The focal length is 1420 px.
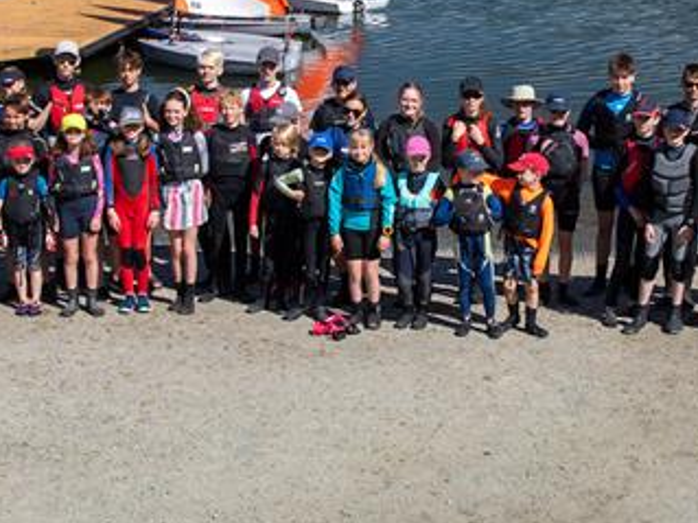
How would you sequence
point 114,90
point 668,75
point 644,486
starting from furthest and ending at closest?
point 668,75, point 114,90, point 644,486

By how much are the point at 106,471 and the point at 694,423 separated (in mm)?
3699

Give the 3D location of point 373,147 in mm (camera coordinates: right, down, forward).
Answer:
(180, -849, 10581)

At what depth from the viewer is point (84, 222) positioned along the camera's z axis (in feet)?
36.2

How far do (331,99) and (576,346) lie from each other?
2.92 metres

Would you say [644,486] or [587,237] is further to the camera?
[587,237]

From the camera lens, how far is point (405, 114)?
1095cm

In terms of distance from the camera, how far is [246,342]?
10.7 metres

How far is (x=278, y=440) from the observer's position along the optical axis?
9.06 metres

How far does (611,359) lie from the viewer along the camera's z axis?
10200 mm

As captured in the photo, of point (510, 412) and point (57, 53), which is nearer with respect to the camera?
point (510, 412)

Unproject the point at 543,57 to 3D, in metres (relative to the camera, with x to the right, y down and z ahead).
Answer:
(3.77, -3.94, 27.18)

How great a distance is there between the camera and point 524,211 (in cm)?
1055

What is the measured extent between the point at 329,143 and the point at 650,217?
2.51 metres

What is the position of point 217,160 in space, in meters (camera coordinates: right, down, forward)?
(-1.02, -0.79, 11.18)

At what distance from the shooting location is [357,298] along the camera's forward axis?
10.9 metres

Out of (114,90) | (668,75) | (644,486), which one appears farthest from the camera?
(668,75)

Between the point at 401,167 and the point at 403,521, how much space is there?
352 cm

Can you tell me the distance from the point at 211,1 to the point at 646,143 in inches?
637

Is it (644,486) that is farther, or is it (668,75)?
(668,75)

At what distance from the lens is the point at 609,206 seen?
11387mm

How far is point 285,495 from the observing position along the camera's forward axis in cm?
839

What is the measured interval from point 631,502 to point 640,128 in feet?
10.9
